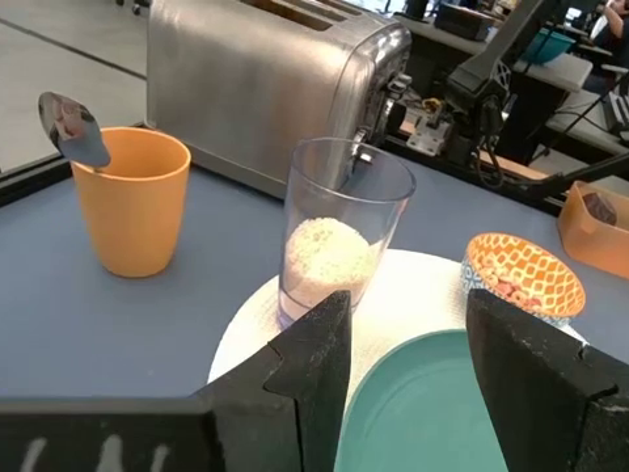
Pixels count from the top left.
Could you tell me the width of the metal spoon? I need it in m.
roughly 0.030 m

I'd like to know which is nearer the camera: the metal spoon or the orange cup.
the metal spoon

